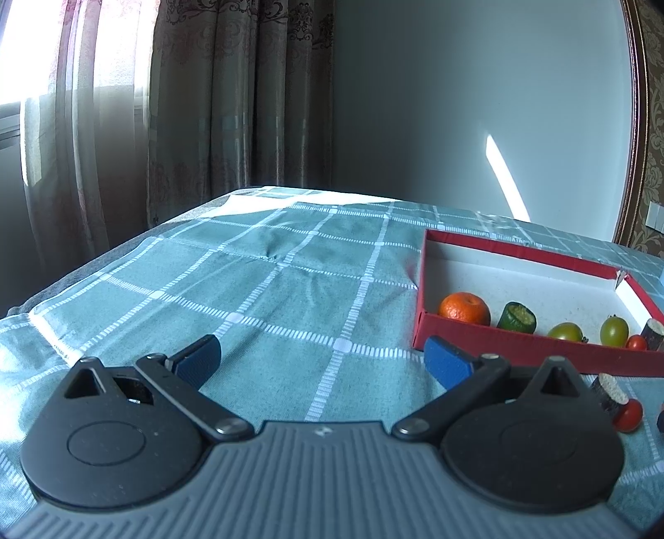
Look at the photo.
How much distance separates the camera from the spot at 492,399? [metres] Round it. 0.08 m
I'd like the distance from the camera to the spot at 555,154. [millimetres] 824 mm
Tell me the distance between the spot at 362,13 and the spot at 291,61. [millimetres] 406 mm
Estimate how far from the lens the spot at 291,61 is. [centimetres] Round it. 100 cm
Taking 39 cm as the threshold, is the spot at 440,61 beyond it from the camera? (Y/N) Y
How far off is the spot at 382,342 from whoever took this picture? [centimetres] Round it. 23 cm
